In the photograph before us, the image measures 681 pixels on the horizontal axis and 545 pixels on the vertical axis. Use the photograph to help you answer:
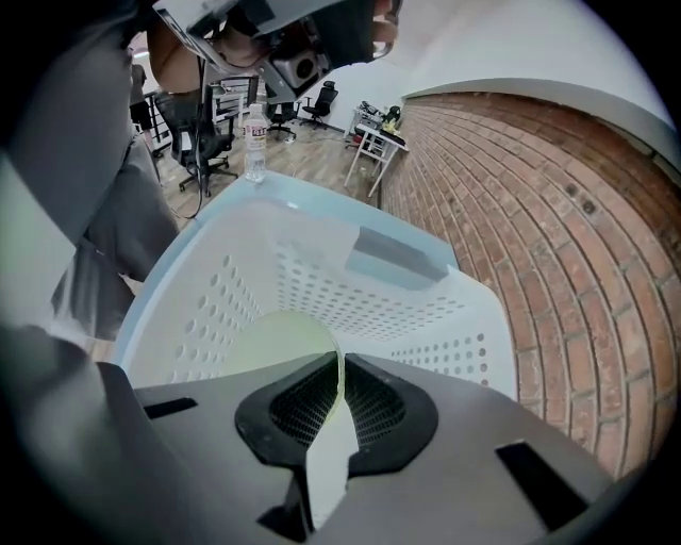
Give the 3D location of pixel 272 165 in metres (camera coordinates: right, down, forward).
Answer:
(-0.840, -1.327, 1.665)

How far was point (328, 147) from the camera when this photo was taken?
2.389 m

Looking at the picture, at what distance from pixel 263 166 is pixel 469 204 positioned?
0.728m

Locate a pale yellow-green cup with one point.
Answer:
(261, 342)

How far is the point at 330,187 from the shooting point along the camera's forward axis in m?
1.730

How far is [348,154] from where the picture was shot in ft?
8.015

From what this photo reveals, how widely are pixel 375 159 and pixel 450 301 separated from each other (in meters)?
3.468

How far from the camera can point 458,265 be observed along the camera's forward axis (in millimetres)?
499

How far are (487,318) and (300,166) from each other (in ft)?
7.529

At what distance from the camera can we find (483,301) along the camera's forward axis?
0.125 m

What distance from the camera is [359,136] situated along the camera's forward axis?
2.778 m

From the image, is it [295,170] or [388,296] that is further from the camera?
[295,170]

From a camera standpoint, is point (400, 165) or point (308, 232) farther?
point (400, 165)

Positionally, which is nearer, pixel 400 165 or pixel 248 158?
pixel 248 158

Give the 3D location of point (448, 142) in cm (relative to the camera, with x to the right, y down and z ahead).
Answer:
(64.2, -79.5, 70.2)

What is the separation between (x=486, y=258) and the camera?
0.390 m

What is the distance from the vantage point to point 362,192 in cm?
188.9

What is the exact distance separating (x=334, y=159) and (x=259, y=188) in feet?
7.826
